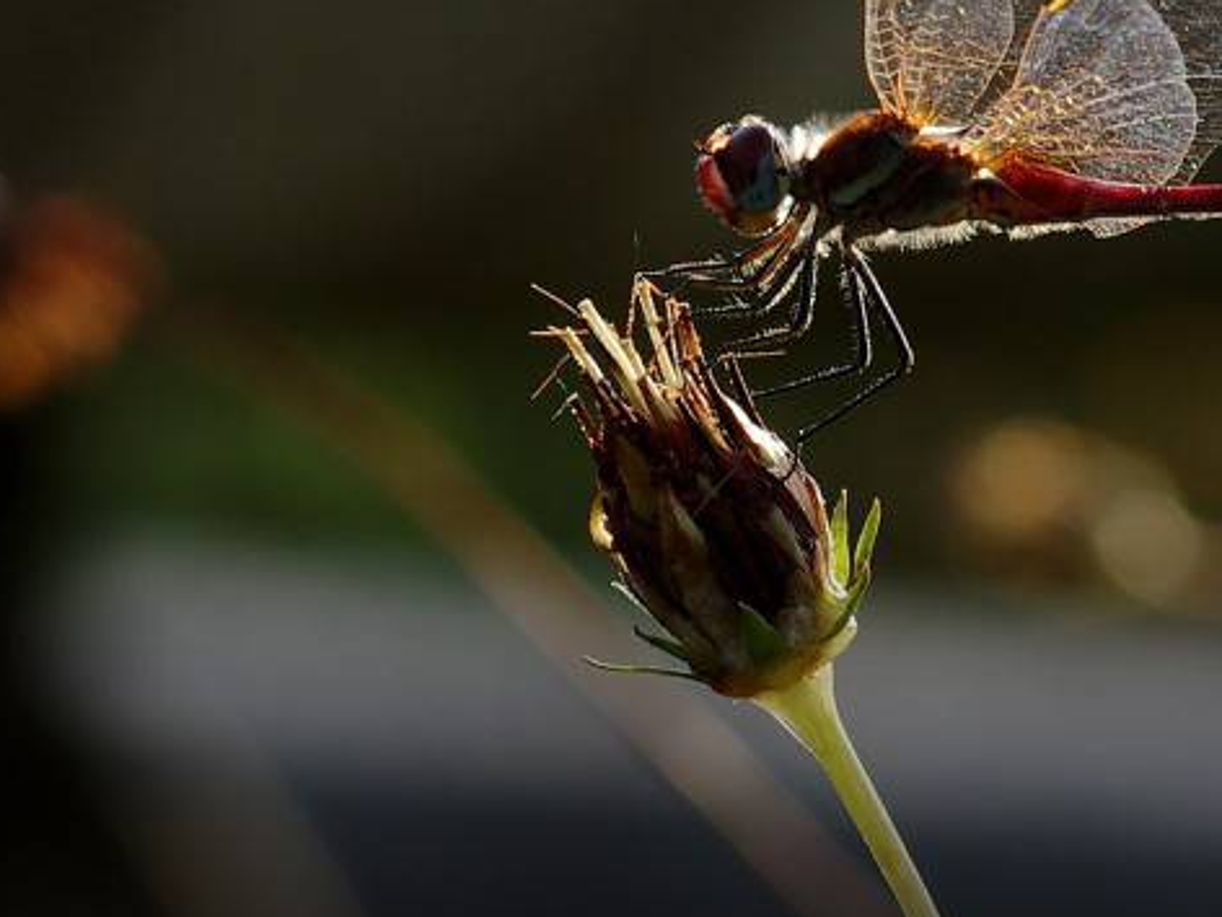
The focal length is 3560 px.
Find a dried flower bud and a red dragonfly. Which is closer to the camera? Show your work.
Dried flower bud: pixel (710, 509), depth ~ 16.1 cm
Red dragonfly: pixel (1005, 107), depth ~ 19.2 cm
Comparison: 16.1 < 19.2
Closer to the camera: dried flower bud
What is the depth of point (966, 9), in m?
0.189
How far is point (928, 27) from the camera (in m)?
0.189
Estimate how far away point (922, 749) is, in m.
0.283
